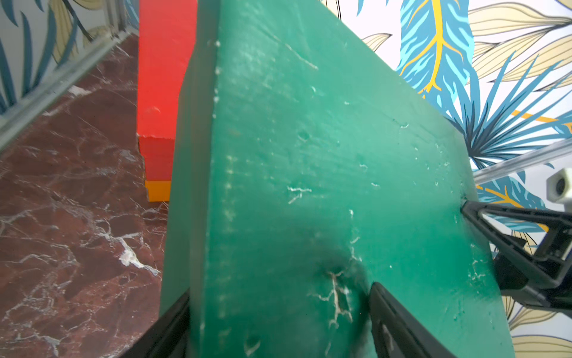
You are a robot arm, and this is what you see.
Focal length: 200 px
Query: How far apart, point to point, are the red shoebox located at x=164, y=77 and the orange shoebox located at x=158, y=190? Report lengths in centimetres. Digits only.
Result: 18.3
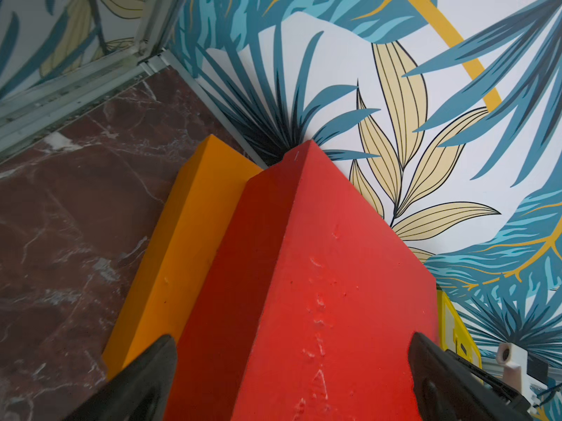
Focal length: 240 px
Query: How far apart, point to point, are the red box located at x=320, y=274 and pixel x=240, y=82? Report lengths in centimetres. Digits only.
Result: 36.3
